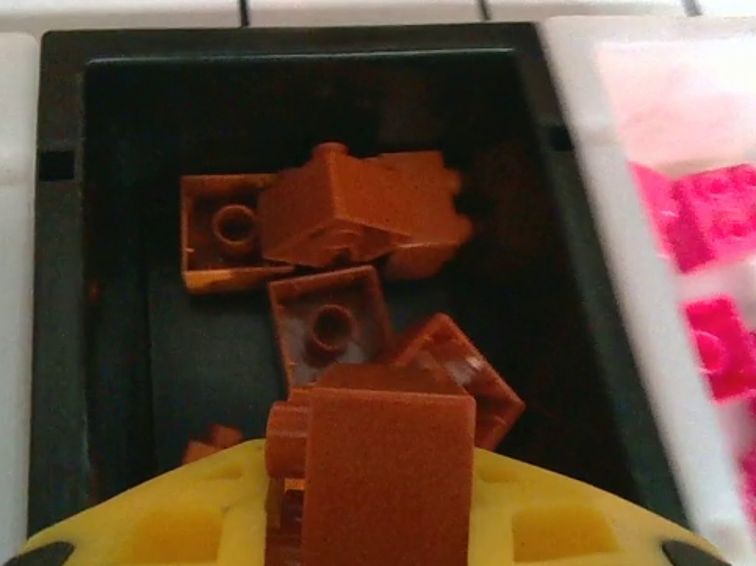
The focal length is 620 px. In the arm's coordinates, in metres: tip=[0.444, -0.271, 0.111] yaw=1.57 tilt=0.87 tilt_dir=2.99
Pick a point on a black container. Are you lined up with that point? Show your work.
Black container: pixel (298, 38)
Spot straight below the gripper: (349, 477)
Error right in the picture: about -0.009 m
Error up in the picture: about 0.097 m
Picture right, in the arm's axes = (cos(yaw), sin(yaw)) = (cos(1.57), sin(1.57)) = (0.001, 1.000)
Picture up, in the arm's axes = (-sin(yaw), cos(yaw)) = (-1.000, 0.001)
Move = error right * picture right + error up * picture up = -0.009 * (0.001, 1.000) + 0.097 * (-1.000, 0.001) = (-0.097, -0.009) m
Goal = tip + move = (0.444, -0.271) + (-0.097, -0.009) = (0.347, -0.280) m
Length of the move = sqrt((-0.097)^2 + (-0.009)^2) = 0.097 m
Lined up (within 0.02 m)? 0.097 >= 0.02, so no
